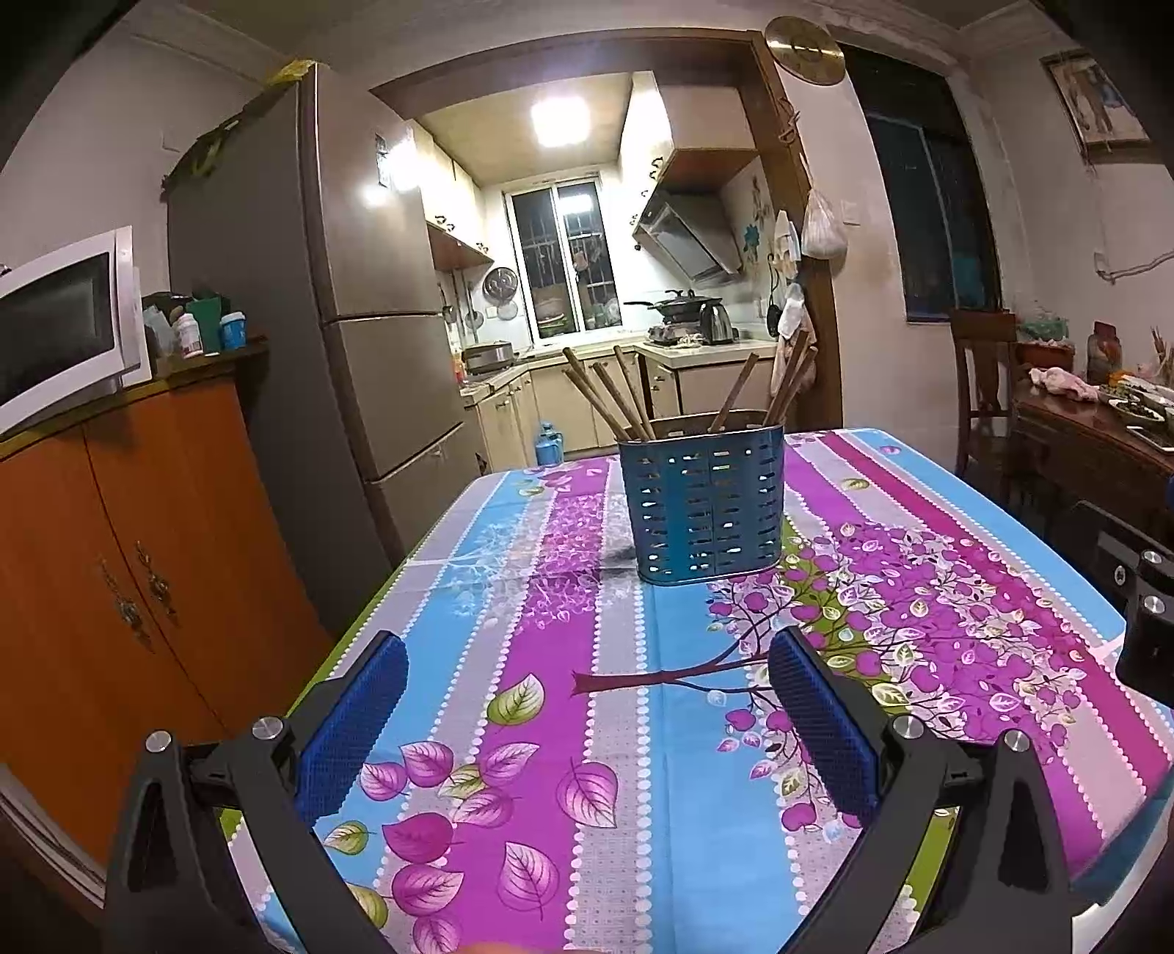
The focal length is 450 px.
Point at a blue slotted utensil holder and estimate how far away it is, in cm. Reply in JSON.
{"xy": [703, 494], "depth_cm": 38.4}
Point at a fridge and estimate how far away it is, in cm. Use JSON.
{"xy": [303, 223], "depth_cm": 68.3}
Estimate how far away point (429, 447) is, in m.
1.121
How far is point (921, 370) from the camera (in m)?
1.401
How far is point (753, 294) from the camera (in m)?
2.024
